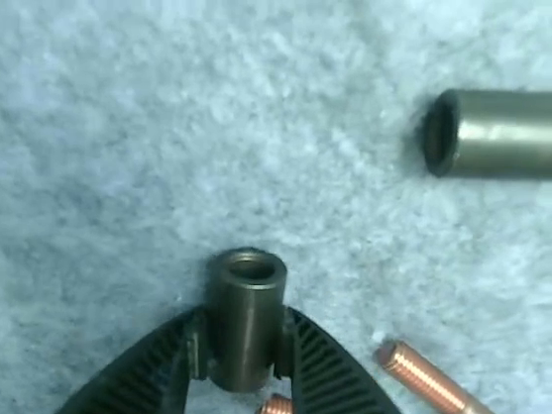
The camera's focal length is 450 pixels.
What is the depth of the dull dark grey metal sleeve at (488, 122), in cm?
8.6
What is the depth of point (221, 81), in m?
0.094
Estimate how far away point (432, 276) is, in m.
0.115
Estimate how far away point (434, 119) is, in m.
0.094
